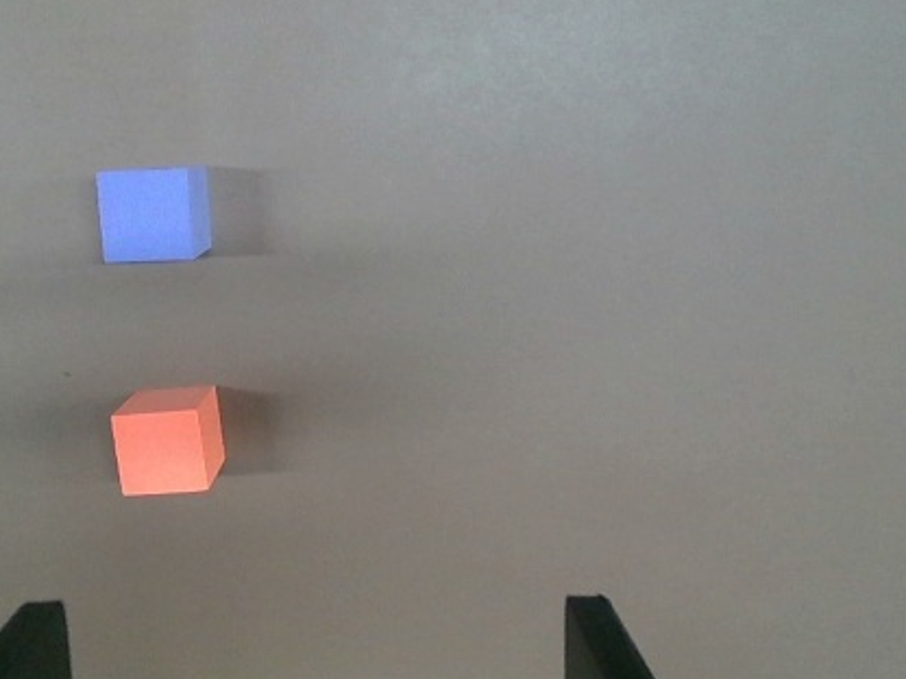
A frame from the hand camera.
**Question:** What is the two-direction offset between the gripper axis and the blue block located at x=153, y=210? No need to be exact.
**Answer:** 13 cm to the left, 8 cm up

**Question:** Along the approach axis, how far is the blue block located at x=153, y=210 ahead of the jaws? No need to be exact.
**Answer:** About 40 cm

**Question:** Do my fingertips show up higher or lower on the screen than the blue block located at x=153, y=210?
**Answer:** Lower

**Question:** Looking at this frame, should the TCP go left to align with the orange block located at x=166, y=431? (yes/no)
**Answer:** Yes

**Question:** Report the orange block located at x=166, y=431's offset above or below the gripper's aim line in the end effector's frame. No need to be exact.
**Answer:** 8 cm down

